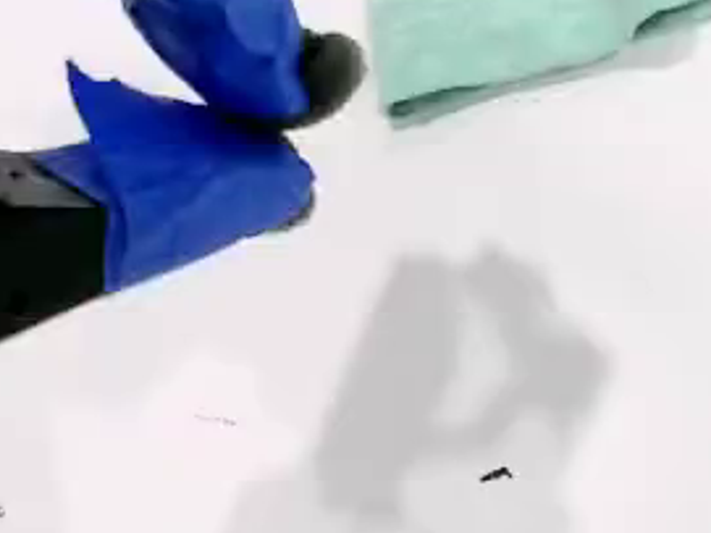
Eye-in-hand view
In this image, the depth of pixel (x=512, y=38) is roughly 16 centimetres.
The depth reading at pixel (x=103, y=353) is 21 centimetres.
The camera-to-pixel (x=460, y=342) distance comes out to 16 centimetres.
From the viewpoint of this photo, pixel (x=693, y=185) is 14 centimetres away.
